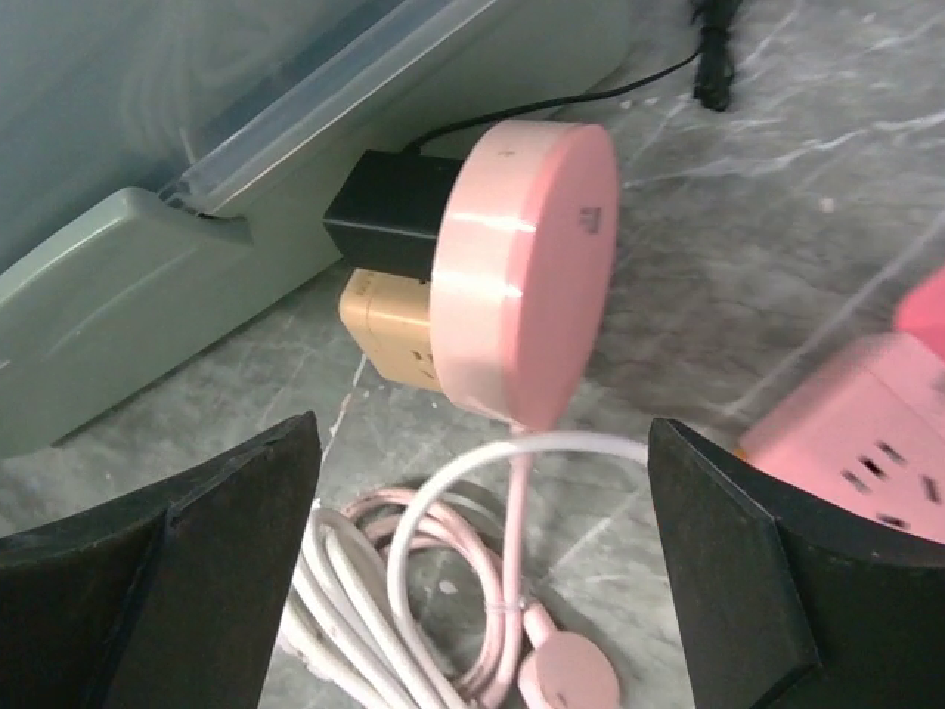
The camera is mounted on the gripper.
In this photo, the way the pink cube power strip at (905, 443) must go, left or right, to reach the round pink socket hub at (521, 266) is left.
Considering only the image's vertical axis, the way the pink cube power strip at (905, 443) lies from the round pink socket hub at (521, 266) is down.
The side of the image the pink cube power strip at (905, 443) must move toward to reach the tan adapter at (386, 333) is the left.
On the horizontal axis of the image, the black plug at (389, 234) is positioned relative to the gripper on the left.
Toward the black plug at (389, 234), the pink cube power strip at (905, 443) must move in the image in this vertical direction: up.
